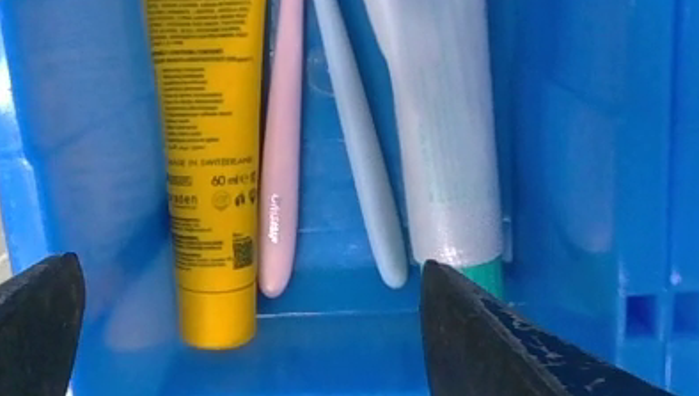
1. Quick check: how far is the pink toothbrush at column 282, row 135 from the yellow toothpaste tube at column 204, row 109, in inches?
Close to 1.2 inches.
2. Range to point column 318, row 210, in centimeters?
About 28.5 centimeters.
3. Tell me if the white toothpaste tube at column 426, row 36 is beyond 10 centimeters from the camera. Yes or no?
Yes.
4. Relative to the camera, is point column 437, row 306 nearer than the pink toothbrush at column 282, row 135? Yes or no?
Yes.
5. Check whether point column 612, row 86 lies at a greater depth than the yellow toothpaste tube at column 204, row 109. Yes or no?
No.
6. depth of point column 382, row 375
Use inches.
10.2 inches.
